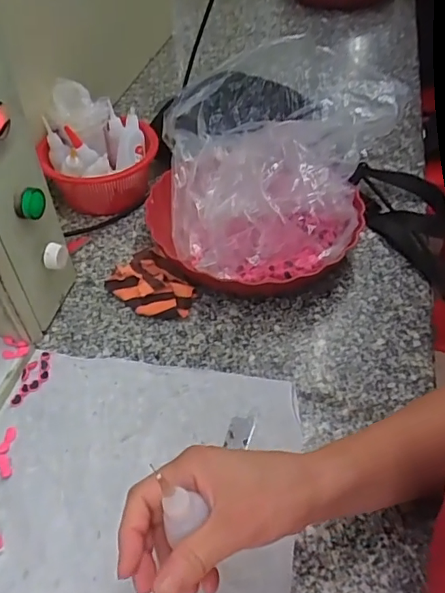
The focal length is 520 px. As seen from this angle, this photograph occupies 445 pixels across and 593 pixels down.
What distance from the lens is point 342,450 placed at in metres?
0.328

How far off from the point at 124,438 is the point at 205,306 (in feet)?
0.569

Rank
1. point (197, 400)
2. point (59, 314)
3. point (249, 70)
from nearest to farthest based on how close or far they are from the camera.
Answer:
point (197, 400), point (59, 314), point (249, 70)

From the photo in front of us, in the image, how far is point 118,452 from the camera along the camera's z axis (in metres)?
0.444

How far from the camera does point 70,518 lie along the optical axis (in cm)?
40.5

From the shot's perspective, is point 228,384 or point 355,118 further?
point 355,118

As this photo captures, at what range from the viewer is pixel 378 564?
386 millimetres

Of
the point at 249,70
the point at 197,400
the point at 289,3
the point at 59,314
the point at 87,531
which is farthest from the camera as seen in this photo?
the point at 289,3

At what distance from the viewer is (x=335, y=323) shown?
0.544 m

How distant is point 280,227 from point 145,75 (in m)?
0.548

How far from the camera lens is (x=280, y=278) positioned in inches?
21.71

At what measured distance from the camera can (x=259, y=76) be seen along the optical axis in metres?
0.687

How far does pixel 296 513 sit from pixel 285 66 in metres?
0.583

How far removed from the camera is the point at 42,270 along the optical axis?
521mm

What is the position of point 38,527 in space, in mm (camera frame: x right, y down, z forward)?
(-146, 183, 401)

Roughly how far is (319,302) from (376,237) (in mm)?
129

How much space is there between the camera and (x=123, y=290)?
559mm

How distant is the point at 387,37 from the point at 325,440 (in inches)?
35.68

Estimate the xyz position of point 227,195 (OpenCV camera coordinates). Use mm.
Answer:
(5, -110, 564)

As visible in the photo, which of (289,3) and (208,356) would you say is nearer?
(208,356)

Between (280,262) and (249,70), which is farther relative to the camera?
(249,70)

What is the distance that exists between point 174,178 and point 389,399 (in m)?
0.353

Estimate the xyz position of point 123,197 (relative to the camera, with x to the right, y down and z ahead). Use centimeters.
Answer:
(-12.8, -12.8, 66.8)
